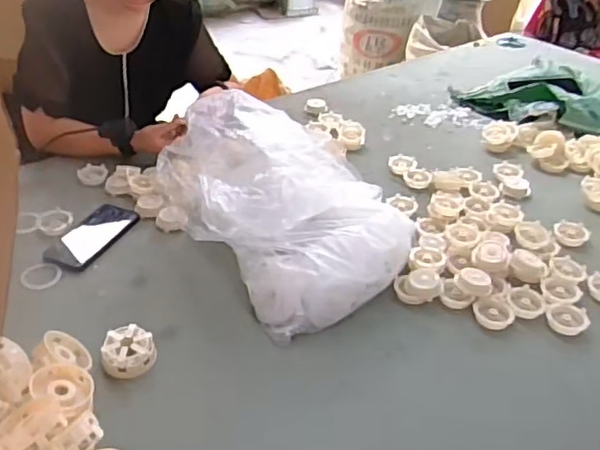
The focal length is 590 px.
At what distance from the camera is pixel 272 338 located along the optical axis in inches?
31.49

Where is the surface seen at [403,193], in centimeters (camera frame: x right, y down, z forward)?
(19.1, -5.8, 110.9)

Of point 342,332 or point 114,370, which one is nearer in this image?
point 114,370

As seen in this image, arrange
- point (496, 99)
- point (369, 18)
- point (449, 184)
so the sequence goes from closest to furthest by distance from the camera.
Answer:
point (449, 184)
point (496, 99)
point (369, 18)

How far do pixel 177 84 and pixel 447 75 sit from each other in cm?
71.8

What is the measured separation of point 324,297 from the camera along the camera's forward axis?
0.812 metres

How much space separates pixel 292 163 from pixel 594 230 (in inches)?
21.48

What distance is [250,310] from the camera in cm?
84.2

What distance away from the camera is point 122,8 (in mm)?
1170

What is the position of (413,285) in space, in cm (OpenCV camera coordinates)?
(16.5, 8.8, 87.1)

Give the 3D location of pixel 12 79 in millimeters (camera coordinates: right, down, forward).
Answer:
(-591, -300, 1191)

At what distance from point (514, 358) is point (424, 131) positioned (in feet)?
2.144

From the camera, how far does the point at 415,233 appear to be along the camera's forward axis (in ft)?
3.264

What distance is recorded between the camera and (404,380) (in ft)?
2.455

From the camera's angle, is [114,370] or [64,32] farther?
[64,32]

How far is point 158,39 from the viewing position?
1283mm

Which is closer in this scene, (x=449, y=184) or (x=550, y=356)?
(x=550, y=356)

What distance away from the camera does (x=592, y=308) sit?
840 millimetres

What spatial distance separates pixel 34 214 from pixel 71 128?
0.262 m

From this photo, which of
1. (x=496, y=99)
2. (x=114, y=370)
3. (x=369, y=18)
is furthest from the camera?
(x=369, y=18)

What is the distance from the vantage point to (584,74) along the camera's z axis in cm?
146.4

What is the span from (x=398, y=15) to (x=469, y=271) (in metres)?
2.033

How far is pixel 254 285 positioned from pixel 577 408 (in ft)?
1.437
